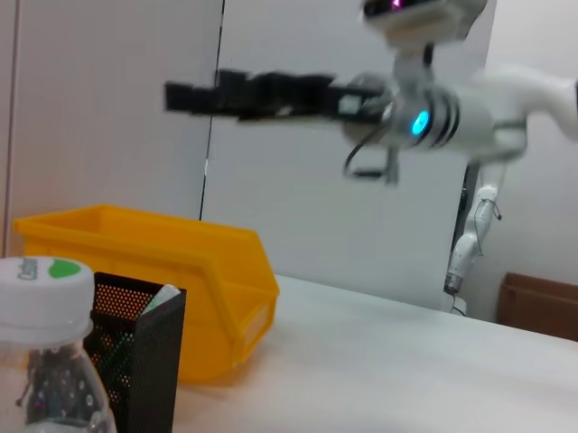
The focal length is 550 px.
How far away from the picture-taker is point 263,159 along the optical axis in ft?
2.845

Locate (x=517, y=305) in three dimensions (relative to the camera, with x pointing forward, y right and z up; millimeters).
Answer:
(2315, 976, -361)

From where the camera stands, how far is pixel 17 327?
152mm

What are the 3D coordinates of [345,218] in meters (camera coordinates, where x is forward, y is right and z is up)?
(0.844, 0.096, 0.000)

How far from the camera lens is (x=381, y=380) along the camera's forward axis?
1.770 feet

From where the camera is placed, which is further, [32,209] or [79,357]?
[32,209]

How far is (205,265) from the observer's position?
43.9 centimetres

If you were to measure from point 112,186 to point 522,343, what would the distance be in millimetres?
548

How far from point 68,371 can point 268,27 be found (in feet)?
2.470

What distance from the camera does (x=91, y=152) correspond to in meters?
0.622

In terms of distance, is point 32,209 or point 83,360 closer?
point 83,360

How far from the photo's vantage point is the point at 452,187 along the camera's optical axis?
795mm

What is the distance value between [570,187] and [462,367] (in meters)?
2.283

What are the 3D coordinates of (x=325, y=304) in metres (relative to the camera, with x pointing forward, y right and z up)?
(0.752, 0.058, -0.117)

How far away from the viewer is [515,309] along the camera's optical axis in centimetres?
231.8

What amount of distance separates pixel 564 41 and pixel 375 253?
6.647ft

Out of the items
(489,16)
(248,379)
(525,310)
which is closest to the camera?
(248,379)

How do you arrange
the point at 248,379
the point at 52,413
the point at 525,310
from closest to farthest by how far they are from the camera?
the point at 52,413
the point at 248,379
the point at 525,310

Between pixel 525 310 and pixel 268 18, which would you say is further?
pixel 525 310

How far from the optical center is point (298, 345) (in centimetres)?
59.8

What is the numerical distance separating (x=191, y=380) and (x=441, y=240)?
46.9 cm

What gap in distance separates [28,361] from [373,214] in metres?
0.709

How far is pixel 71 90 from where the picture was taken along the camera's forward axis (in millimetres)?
577
